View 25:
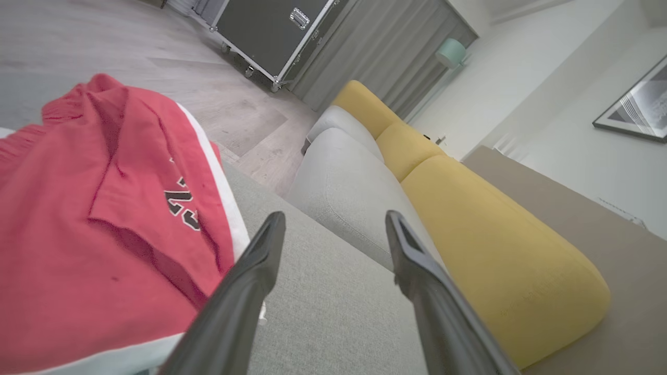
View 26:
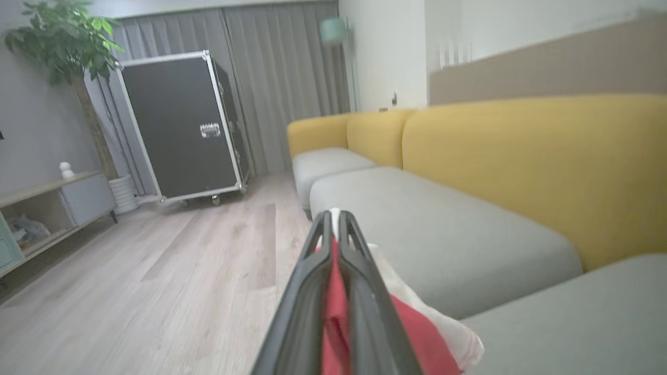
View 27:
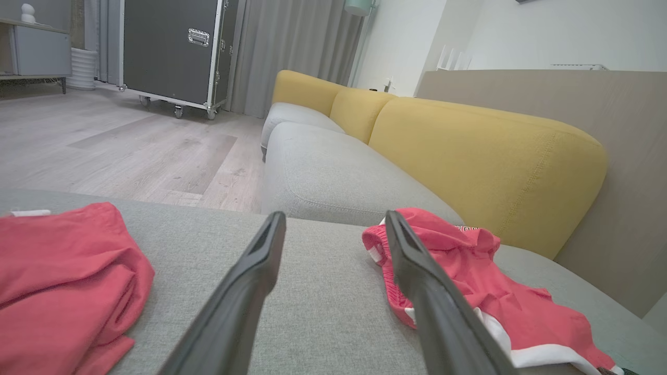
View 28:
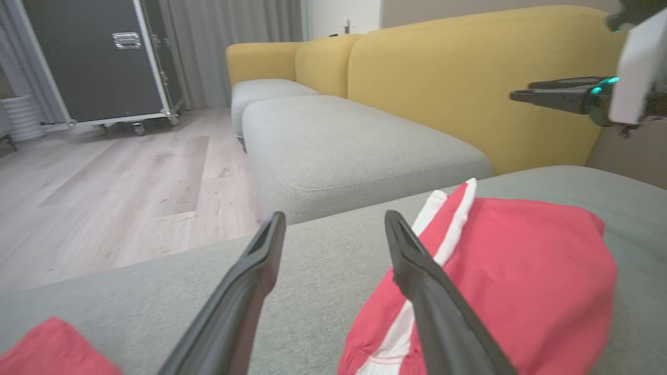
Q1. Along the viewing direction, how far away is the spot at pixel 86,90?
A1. 1.74 m

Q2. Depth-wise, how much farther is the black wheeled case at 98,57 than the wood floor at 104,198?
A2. 0.54 m

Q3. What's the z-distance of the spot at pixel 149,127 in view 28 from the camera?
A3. 2.23 m

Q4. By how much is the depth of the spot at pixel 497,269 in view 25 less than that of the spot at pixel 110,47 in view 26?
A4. 1.51 m

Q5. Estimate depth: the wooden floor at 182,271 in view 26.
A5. 1.36 m

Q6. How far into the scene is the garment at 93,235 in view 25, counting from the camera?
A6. 0.12 m

